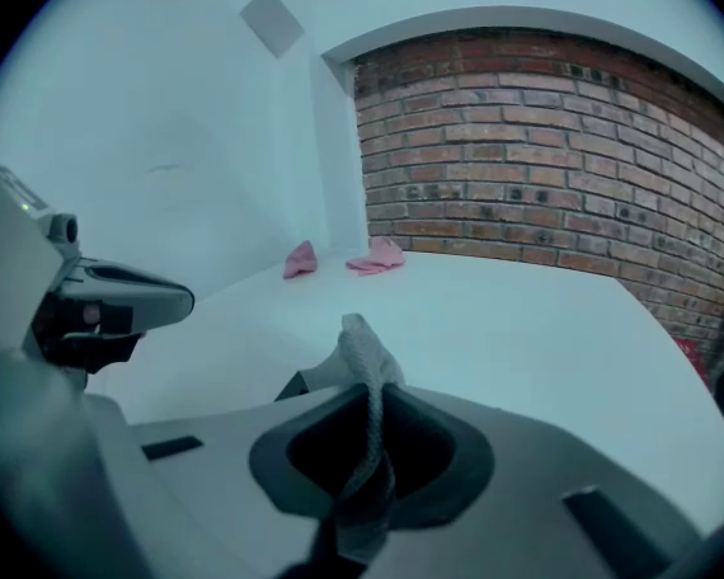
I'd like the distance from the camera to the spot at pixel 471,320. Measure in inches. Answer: 7.5 inches
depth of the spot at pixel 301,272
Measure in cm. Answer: 40.2 centimetres
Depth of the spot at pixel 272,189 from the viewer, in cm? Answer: 53.5 centimetres
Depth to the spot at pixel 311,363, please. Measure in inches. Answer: 6.5 inches
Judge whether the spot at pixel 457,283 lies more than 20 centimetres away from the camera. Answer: yes
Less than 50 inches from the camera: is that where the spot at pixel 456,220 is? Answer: yes
